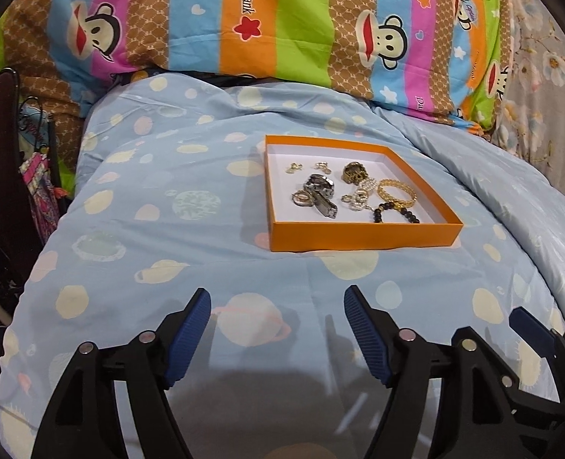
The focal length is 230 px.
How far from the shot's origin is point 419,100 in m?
0.581

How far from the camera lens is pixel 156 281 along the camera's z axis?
0.155m

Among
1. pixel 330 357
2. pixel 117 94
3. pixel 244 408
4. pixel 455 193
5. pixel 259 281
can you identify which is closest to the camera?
pixel 244 408

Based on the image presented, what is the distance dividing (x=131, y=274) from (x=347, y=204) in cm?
22.6

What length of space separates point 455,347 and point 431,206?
0.231m

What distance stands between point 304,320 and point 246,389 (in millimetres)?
61

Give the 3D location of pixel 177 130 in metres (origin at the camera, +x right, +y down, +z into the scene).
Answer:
(-0.202, -0.192, 0.389)

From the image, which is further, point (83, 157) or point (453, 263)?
point (83, 157)

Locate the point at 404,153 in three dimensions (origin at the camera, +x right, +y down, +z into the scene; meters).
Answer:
(0.248, -0.152, 0.407)

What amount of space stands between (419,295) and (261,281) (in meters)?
0.130

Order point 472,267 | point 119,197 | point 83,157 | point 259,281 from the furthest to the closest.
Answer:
point 83,157, point 119,197, point 472,267, point 259,281

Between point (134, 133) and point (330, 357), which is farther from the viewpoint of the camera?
point (134, 133)

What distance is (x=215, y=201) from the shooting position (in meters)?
0.235

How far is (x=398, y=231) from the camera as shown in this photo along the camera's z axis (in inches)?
7.36

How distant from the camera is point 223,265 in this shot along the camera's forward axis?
17.5cm

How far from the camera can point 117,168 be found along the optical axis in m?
0.283

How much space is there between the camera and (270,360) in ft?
0.406

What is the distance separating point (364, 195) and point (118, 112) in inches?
21.91

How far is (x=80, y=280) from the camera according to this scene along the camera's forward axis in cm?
14.0

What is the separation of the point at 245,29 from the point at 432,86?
640 mm

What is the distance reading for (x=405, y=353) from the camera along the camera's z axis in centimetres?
6.5

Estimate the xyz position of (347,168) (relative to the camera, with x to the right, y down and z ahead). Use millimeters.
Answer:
(87, -82, 295)
